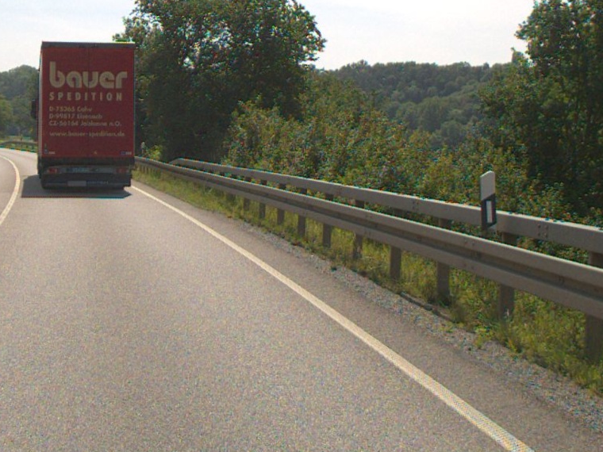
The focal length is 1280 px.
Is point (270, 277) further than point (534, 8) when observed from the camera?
No

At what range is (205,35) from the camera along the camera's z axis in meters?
60.5

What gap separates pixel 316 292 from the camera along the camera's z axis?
12.5 m

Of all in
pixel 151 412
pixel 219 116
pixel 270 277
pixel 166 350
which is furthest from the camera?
pixel 219 116

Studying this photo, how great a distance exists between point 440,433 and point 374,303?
5024mm

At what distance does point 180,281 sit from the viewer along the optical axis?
523 inches

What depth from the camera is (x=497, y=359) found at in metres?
9.00

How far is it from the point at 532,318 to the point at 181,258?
6.20m

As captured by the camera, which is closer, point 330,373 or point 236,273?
point 330,373

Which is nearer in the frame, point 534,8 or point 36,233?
point 36,233

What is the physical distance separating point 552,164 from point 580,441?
114 feet

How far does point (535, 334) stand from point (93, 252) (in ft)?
24.1

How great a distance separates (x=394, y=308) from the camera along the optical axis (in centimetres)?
1142

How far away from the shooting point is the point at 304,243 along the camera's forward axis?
61.2ft

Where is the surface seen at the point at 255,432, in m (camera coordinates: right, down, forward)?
(-0.24, 0.99, 6.55)

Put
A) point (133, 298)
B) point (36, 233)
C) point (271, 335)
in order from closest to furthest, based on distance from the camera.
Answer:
point (271, 335)
point (133, 298)
point (36, 233)

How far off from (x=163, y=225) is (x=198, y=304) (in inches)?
384

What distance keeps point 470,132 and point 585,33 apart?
4626 millimetres

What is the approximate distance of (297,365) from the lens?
8577 mm

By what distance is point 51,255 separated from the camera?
51.1 feet

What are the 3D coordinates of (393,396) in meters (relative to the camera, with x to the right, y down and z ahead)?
(0.52, 0.94, 7.61)

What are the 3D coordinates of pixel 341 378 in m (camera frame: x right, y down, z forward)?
(0.24, 0.92, 8.29)

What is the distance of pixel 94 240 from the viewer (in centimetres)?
1811
